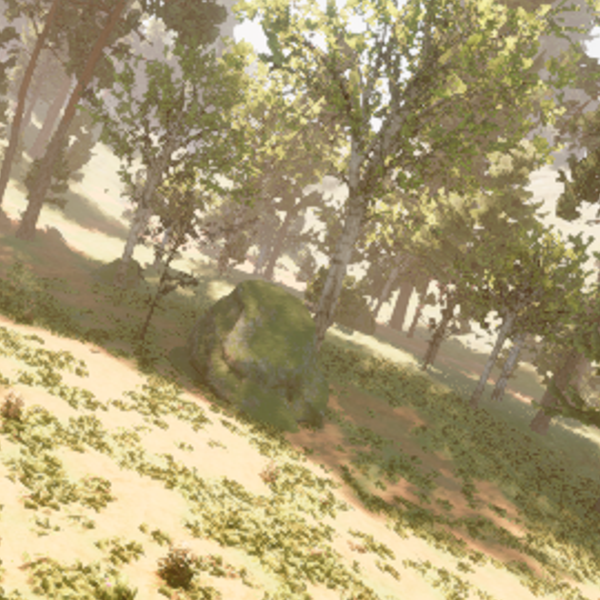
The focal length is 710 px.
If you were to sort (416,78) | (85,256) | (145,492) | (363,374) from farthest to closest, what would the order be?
(85,256)
(363,374)
(416,78)
(145,492)

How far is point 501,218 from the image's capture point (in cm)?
4735

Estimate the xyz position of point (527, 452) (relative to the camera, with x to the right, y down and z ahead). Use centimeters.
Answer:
(1087, 732, 3670)

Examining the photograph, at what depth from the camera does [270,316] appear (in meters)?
33.4

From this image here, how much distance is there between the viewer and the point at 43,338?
2570 centimetres

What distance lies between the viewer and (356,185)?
36.1 metres

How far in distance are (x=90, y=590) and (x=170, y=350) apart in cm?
2103

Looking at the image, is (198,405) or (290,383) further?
(290,383)

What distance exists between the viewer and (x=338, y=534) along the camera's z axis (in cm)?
2083

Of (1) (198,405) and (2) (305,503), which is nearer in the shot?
(2) (305,503)

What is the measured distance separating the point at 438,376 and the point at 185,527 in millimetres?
28892

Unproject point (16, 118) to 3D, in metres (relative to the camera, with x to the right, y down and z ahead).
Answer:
(-17.96, -11.46, 42.59)

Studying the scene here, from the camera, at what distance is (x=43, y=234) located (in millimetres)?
44553

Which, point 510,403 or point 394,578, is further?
point 510,403

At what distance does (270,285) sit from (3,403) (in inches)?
729

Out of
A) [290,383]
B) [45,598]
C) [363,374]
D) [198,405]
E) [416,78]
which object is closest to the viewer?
[45,598]

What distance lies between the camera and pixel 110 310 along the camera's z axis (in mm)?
35670

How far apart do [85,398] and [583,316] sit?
1053 inches

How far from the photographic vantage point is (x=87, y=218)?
64860 mm

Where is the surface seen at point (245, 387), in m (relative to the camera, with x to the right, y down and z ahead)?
(-2.46, 3.68, 30.45)

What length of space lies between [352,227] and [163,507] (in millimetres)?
21907

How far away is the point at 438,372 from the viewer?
46.2 metres

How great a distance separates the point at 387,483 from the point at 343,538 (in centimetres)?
804
